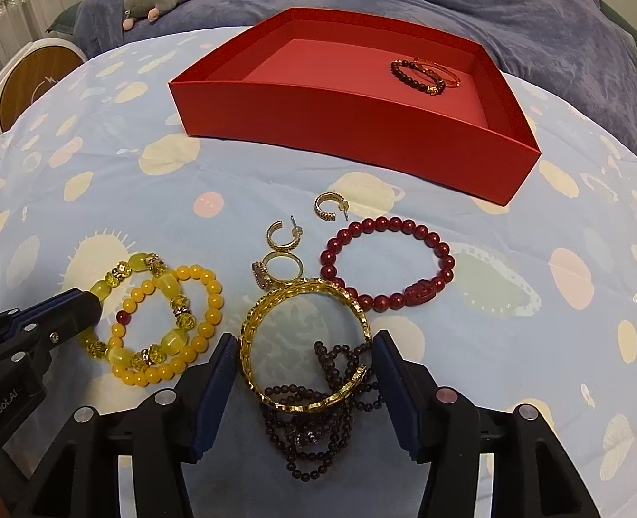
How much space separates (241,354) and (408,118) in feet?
0.473

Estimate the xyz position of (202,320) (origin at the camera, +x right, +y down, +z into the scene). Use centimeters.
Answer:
(-5.5, 2.9, 13.0)

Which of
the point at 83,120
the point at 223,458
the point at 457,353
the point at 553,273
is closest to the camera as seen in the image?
the point at 223,458

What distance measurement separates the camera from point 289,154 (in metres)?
0.185

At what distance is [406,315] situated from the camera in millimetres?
133

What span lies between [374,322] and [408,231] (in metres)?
0.055

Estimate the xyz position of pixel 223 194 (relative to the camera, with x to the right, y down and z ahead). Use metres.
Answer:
(-0.056, -0.039, 0.168)

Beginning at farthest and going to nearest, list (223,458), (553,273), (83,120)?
(83,120), (553,273), (223,458)

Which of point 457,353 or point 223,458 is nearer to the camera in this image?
point 223,458

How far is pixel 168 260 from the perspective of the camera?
0.479 feet

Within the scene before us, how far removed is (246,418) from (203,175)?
0.147m

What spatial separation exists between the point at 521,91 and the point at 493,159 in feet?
0.926

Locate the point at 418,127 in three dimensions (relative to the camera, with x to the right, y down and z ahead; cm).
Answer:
(5.5, -7.2, 14.4)

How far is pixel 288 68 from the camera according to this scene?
0.256 meters

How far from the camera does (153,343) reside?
0.404 feet

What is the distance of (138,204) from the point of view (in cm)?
16.6

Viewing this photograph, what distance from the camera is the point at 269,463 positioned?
9.9 centimetres

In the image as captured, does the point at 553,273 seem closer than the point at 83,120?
Yes

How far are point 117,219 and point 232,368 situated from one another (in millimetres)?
132

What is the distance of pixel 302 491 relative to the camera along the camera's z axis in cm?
9.3

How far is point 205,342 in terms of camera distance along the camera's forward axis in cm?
12.3

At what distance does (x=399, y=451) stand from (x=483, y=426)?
50 mm
